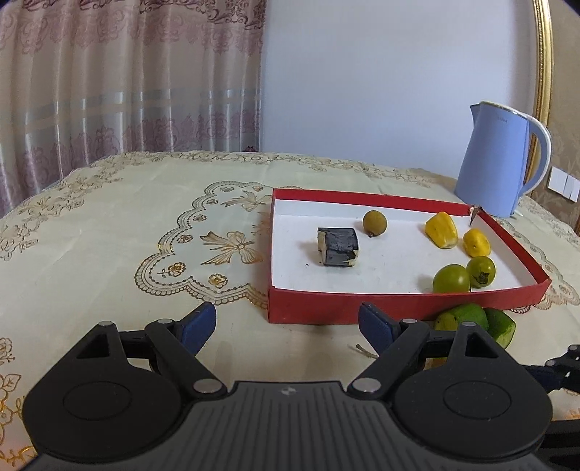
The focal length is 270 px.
(1) Less than 0.3m from the camera: is that where the spot at column 152, row 317 is? Write 1 for yes and 0 for no.
Solution: 1
(2) What's the camera's distance to the spot at column 438, row 308?
Solution: about 0.182m
(3) the depth at the spot at column 489, row 261?
Solution: about 0.222m
